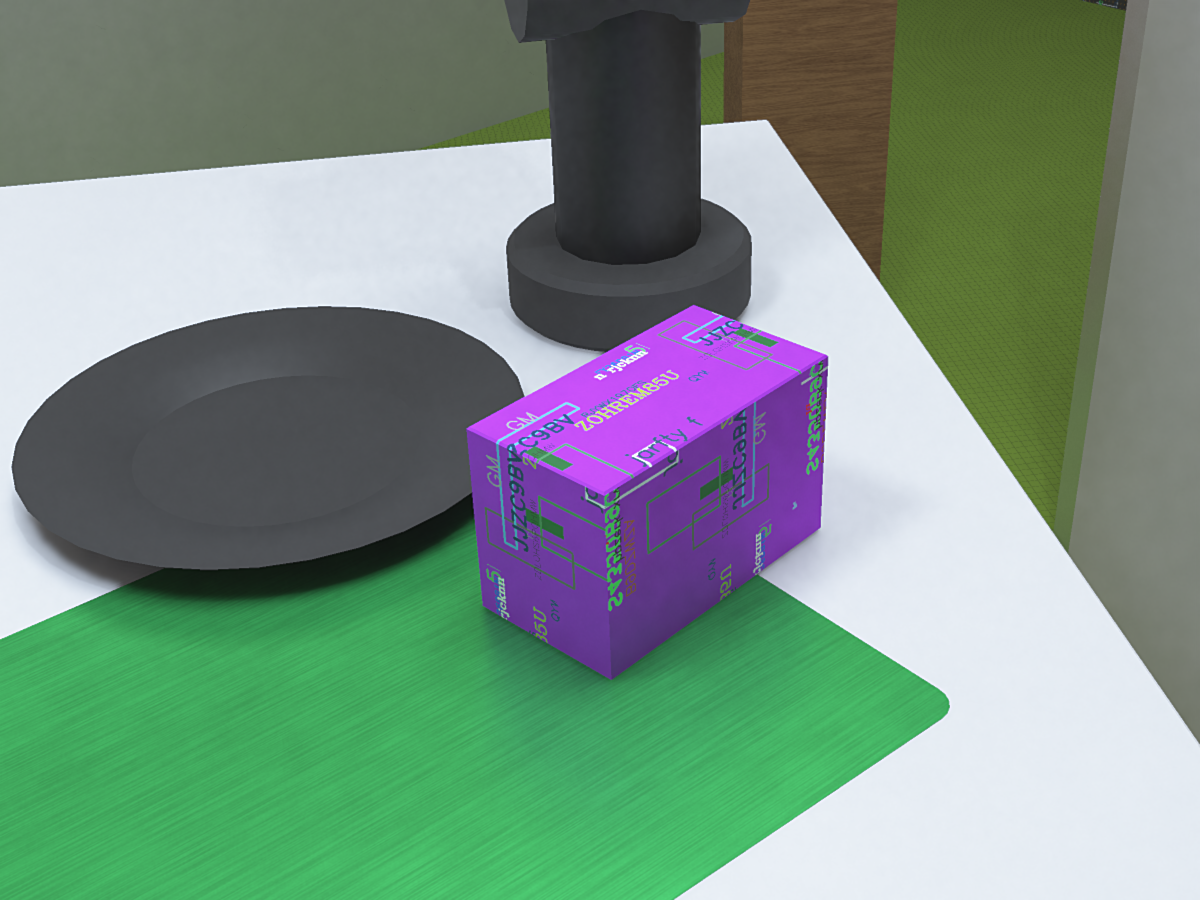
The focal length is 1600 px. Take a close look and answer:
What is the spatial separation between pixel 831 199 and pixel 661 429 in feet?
6.478

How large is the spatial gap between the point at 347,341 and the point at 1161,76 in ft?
1.863

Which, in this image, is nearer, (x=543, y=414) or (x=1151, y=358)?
(x=543, y=414)

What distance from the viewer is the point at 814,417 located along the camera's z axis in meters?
0.586

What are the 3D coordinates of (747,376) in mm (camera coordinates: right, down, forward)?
(52, -26, 566)

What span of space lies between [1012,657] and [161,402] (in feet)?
1.251

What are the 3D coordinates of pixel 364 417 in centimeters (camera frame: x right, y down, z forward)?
(-10.2, -1.4, 69.5)

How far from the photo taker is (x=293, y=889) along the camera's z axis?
1.547ft

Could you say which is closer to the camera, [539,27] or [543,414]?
[543,414]

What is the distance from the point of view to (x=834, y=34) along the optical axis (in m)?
2.311

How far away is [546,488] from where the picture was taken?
526mm

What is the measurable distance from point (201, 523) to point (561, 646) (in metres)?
0.164

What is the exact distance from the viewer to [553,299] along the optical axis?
29.18 inches

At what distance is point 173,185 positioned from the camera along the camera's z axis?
0.941 metres

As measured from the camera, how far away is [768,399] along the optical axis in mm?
558

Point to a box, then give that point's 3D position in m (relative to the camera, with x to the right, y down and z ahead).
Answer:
[648,485], at (0.016, 0.012, 0.522)

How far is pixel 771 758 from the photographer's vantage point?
1.679 feet

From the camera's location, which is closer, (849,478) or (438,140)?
(849,478)
